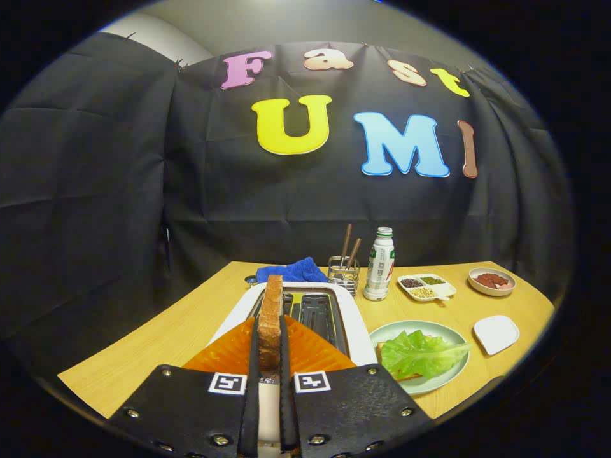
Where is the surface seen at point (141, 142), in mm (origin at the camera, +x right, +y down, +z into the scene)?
(-641, -424, 581)

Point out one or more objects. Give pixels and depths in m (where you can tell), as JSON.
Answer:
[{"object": "white toaster", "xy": [354, 331], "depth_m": 0.146}, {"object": "leafy greens", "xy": [422, 353], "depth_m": 0.225}, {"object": "pale green plate", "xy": [447, 375]}, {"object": "wooden table", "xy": [163, 337], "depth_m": 0.268}]

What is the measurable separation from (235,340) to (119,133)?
0.885 meters

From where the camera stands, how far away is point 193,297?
449 mm

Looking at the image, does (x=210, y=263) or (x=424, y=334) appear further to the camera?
(x=210, y=263)

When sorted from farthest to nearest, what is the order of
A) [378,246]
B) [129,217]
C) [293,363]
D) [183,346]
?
[129,217] > [378,246] > [183,346] > [293,363]

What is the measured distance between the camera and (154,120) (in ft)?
2.006

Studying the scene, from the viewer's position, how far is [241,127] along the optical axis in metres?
0.690

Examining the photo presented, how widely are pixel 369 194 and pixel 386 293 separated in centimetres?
38.0

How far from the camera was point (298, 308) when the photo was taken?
196 mm

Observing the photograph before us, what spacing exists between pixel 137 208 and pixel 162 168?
0.249 m

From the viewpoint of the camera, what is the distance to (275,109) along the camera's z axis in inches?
26.53

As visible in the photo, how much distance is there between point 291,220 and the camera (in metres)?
0.727

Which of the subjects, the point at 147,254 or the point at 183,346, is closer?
the point at 183,346

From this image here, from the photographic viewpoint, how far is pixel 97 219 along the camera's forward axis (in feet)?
1.411

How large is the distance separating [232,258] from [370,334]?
0.619 metres

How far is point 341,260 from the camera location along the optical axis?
536 millimetres

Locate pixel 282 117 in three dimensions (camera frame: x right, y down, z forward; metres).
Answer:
(-0.068, -0.483, 0.677)
